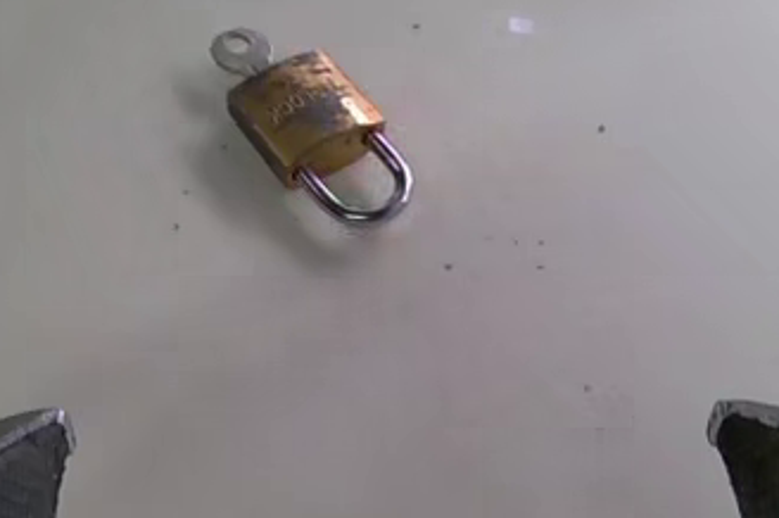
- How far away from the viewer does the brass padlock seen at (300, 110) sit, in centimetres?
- About 19.5 cm
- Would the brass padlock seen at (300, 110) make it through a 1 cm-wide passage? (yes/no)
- No
